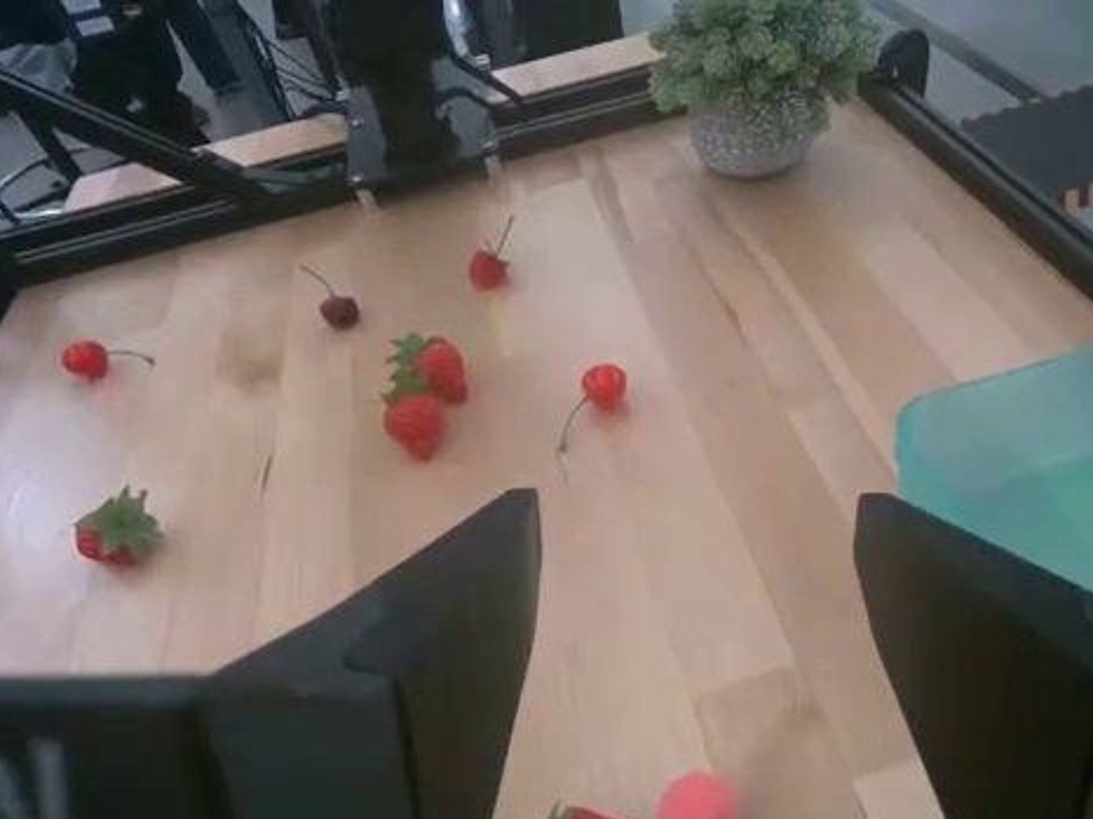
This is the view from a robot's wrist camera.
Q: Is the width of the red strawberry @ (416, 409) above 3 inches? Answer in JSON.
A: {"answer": false}
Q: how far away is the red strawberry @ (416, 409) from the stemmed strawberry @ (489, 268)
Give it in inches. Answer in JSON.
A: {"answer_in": 6}
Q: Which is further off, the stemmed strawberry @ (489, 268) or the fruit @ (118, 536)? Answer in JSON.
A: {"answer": "stemmed strawberry"}
